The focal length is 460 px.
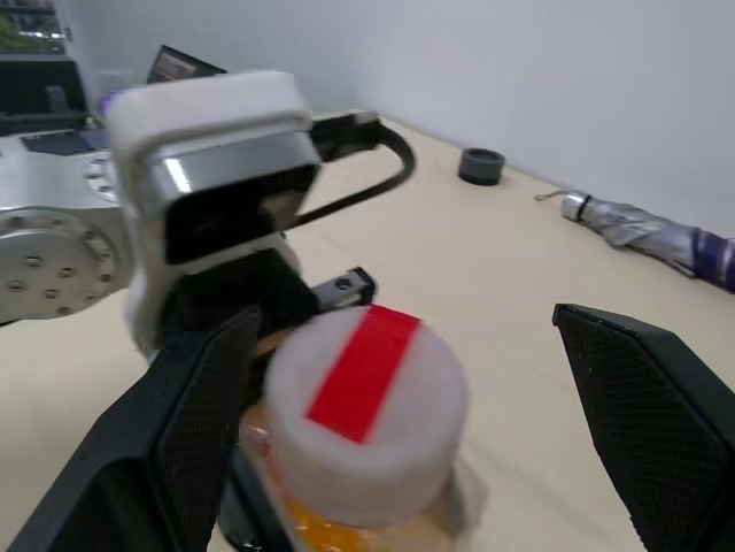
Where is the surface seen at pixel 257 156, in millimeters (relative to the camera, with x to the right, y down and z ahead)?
(-25, -29, 111)

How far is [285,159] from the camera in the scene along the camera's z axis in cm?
11.3

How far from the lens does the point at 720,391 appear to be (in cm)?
6.5

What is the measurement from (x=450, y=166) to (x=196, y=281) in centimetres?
59.8

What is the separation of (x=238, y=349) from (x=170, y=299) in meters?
0.081

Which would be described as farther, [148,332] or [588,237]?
[588,237]

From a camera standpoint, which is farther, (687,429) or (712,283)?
(712,283)

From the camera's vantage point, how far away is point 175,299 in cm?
15.6

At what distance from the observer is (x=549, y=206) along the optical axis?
1.974 feet

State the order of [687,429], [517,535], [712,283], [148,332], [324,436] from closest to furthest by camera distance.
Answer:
[687,429] < [324,436] < [148,332] < [517,535] < [712,283]

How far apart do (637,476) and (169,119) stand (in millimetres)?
119

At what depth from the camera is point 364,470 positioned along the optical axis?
0.089 m

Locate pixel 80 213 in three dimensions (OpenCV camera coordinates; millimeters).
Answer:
(-106, -23, 169)

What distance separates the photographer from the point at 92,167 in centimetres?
18.9

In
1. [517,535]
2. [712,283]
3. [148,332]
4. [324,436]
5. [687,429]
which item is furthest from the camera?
[712,283]

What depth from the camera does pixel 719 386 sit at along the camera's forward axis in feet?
0.216

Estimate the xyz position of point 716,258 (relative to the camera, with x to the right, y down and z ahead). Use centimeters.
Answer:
(36.4, -1.8, 45.9)

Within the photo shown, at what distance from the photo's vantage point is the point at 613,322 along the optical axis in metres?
0.083

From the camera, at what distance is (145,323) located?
0.558 feet

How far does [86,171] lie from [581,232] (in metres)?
0.526

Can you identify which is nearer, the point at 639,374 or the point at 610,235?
the point at 639,374

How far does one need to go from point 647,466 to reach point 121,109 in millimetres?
128

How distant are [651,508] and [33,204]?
0.200 m
